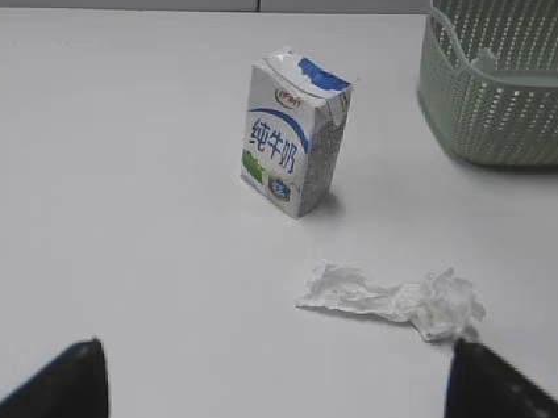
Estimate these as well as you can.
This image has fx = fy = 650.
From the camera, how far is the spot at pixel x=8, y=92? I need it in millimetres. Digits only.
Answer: 539
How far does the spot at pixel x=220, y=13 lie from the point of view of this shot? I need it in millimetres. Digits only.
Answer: 671
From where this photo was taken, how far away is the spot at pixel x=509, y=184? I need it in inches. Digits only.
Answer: 20.1
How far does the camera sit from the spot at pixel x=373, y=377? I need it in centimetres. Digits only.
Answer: 37.0
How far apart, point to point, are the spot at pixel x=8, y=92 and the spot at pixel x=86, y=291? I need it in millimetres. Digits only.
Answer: 231
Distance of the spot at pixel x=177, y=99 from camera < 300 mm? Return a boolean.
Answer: False
